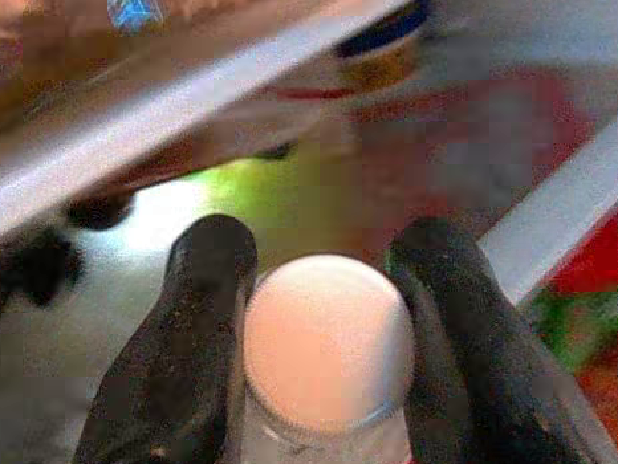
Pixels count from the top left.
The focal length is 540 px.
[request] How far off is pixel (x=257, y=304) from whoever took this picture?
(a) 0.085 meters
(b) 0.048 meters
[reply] (a)
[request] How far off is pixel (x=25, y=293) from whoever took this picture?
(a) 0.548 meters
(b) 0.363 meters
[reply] (b)
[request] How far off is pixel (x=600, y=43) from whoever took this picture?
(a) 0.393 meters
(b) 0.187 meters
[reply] (a)
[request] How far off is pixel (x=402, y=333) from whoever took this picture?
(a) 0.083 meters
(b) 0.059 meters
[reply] (a)
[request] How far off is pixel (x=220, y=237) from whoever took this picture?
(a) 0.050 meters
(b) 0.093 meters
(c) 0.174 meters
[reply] (b)
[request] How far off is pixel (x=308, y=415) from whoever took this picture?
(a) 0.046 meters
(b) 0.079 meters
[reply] (b)
